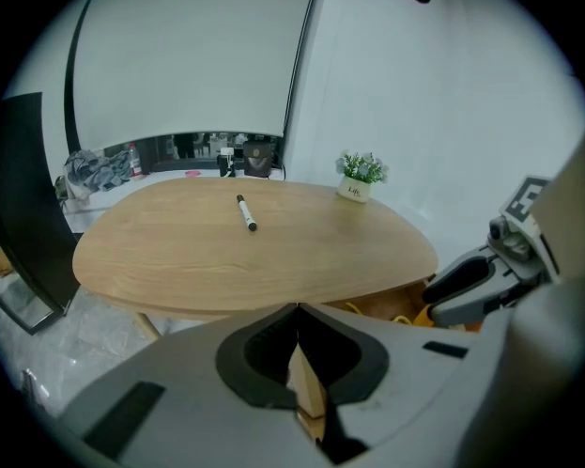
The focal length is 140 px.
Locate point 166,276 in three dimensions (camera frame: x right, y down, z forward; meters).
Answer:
(-0.171, 0.059, 0.152)

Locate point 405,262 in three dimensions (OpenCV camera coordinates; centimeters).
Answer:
(24.1, 6.3, 25.3)

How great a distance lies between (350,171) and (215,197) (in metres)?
0.445

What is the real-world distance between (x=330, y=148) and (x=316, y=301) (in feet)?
2.285

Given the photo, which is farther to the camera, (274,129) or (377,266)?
(274,129)

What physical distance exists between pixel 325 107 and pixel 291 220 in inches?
23.14

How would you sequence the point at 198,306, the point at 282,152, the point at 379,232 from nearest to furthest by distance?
the point at 198,306
the point at 379,232
the point at 282,152

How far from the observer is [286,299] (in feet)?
0.542

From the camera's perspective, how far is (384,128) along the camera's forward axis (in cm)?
57.5

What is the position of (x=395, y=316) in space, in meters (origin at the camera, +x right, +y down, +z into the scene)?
(0.242, 0.195, 0.262)

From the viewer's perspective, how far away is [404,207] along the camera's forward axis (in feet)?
3.087

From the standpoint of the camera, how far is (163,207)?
0.279 metres

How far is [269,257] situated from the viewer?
21.7cm

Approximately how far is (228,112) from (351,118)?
0.611 meters

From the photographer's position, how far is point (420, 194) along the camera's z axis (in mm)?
842

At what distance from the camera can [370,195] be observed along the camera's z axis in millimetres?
828

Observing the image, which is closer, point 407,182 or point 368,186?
point 368,186

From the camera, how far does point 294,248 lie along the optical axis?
241mm

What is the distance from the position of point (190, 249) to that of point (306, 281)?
0.188 m

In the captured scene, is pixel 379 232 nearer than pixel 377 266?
No

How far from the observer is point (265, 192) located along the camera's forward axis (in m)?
0.427

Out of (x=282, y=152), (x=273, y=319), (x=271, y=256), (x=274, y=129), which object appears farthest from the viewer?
(x=282, y=152)

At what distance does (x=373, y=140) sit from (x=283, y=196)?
63.7 cm
